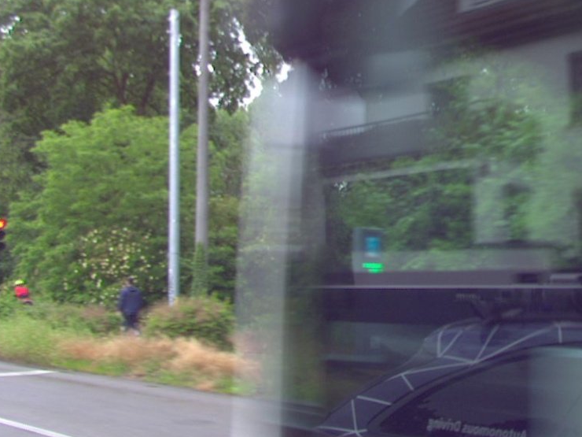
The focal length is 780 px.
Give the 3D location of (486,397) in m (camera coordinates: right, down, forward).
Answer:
(2.24, 1.99, 8.70)

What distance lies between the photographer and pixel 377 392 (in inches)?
383

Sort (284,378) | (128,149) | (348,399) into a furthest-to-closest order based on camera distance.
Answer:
(128,149), (284,378), (348,399)

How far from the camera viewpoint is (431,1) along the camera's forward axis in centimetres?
130

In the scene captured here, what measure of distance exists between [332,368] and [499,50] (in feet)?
30.5

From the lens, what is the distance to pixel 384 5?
4.25ft

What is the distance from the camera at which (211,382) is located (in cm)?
1236

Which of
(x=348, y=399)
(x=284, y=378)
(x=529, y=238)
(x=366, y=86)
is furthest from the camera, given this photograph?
(x=529, y=238)

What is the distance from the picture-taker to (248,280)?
3001cm

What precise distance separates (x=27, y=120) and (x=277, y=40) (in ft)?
132

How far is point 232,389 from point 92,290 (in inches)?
650

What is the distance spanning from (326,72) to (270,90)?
0.72 ft

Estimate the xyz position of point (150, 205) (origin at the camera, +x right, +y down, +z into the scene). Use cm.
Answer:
(-465, -37, 2807)

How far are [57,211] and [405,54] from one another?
3134 cm

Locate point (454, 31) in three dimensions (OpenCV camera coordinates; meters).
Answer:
(0.28, -0.30, 1.31)

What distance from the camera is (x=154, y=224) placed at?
31201 millimetres

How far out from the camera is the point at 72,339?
53.4 feet

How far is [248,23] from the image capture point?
1.44 meters

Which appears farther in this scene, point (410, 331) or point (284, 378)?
point (410, 331)

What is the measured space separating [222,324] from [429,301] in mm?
5087

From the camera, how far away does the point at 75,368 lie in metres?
15.4

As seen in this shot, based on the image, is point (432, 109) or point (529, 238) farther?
point (529, 238)
